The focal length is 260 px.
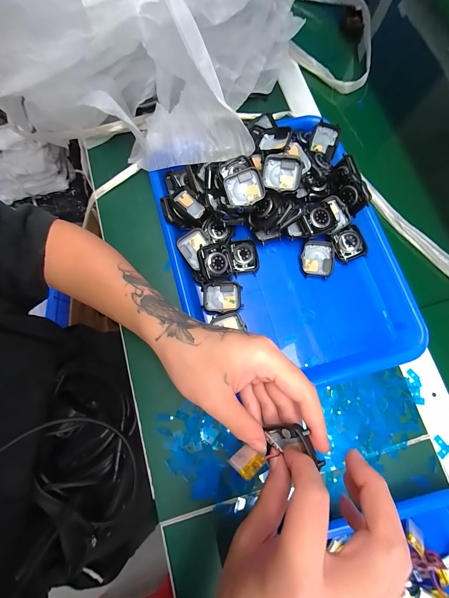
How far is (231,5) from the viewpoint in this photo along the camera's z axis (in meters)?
0.27

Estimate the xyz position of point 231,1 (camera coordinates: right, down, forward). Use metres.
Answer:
(0.007, -0.304, 0.263)

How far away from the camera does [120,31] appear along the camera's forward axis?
218 millimetres

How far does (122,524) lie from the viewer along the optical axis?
1.131 ft

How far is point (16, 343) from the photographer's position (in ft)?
0.91

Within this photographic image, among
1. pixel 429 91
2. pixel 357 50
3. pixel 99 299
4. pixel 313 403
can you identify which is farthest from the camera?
pixel 429 91

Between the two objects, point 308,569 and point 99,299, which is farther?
point 99,299

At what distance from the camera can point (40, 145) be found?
0.75m

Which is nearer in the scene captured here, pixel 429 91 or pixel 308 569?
pixel 308 569

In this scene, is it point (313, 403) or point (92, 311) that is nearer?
point (313, 403)

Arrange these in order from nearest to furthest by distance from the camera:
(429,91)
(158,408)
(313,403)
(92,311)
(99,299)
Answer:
(313,403), (99,299), (158,408), (92,311), (429,91)

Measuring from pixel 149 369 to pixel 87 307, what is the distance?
26.24 inches

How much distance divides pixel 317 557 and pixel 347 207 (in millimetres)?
319

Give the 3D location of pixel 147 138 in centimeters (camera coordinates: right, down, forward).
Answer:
(-9.2, -19.2, 30.8)

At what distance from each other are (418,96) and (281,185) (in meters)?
2.20

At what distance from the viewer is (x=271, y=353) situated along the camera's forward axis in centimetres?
18.2

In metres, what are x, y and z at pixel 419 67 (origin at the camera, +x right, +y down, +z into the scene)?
(1.177, -1.400, 1.551)

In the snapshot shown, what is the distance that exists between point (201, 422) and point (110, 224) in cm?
29.4

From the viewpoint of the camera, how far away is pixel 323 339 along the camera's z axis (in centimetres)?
30.1

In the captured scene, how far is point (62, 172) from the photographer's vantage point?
0.85 m

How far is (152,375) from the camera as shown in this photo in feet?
0.94

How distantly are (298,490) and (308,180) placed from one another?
12.10 inches

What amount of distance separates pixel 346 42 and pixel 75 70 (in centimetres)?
44.9
